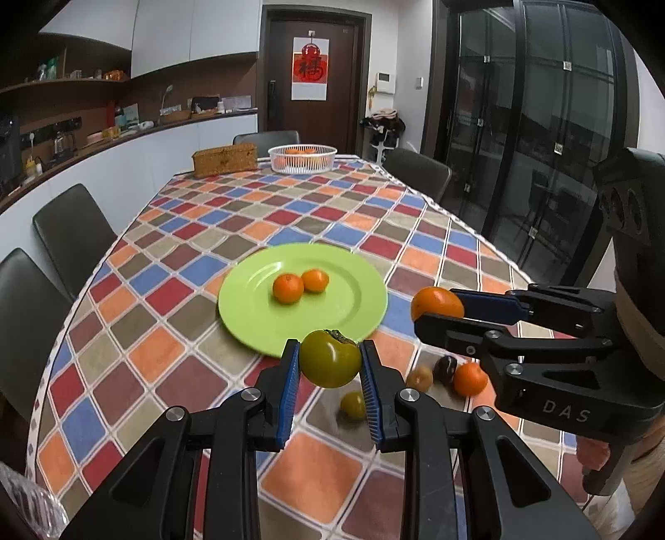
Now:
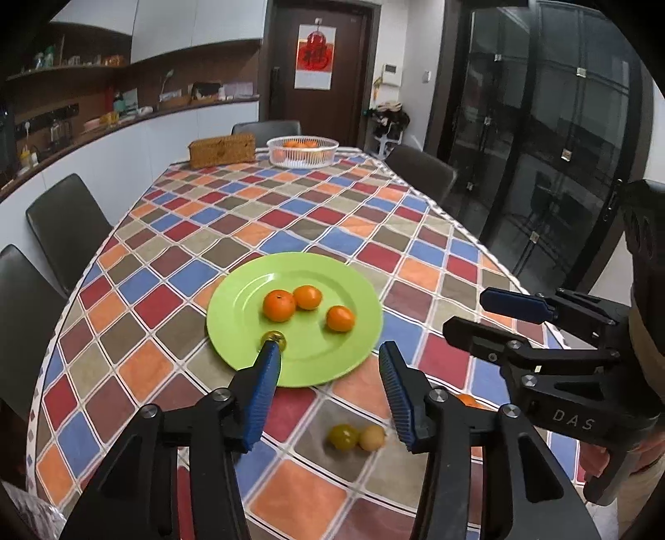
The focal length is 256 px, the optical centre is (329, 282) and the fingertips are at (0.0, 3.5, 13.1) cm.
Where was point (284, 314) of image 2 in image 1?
[293, 294]
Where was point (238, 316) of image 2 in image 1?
[248, 300]
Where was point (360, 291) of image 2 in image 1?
[365, 275]
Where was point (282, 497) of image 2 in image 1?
[295, 471]
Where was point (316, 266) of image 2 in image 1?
[322, 255]
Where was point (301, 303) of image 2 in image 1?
[308, 286]
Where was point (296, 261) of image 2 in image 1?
[303, 251]
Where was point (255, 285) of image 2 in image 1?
[264, 273]
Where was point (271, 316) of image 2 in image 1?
[281, 297]
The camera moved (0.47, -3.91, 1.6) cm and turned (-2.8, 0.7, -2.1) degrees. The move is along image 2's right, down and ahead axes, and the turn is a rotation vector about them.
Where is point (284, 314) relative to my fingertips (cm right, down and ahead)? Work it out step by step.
In image 1: (293, 294)
Lens distortion: small
Without the rotation = (293, 294) rotated by (2.8, -0.7, 2.1) degrees = (290, 280)
Parallax in y = 280 − 314 = -34 px
Pixels from centre = 280 − 282 = -2 px
Depth = (focal length × move down − pixels from centre × move ahead) / parallax = (256 × (-3.91) − (-2) × 1.6) / (-34) = (-1000.96 − (-3.2)) / (-34) = -997.76 / (-34) = 29.3 cm
Right of the camera = (x − centre x) × depth / focal length = (284 − 329) × 29.3 / 256 = -5.2 cm
Down from the camera = (y − centre y) × depth / focal length = (314 − 282) × 29.3 / 256 = 3.7 cm
Offset = (right, down, depth) − fingertips = (-5.2, 3.7, 29.3) − (0.0, 3.5, 13.1) = (-5.2, 0.2, 16.2) cm
If I closed now, would that point be between the fingertips? no
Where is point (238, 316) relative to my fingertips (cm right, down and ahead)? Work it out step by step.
In image 1: (248, 300)
Lens distortion: small
Without the rotation = (248, 300) rotated by (2.8, -0.7, 2.1) degrees = (244, 284)
Parallax in y = 284 − 316 = -32 px
Pixels from centre = 284 − 282 = 2 px
Depth = (focal length × move down − pixels from centre × move ahead) / parallax = (256 × (-3.91) − 2 × 1.6) / (-32) = (-1000.96 − 3.2) / (-32) = -1004.16 / (-32) = 31.4 cm
Right of the camera ≈ -11.8 cm
Down from the camera ≈ 4.4 cm
Offset = (right, down, depth) − fingertips = (-11.8, 4.4, 31.4) − (0.0, 3.5, 13.1) = (-11.8, 0.9, 18.3) cm
If I closed now, would that point be between the fingertips? no
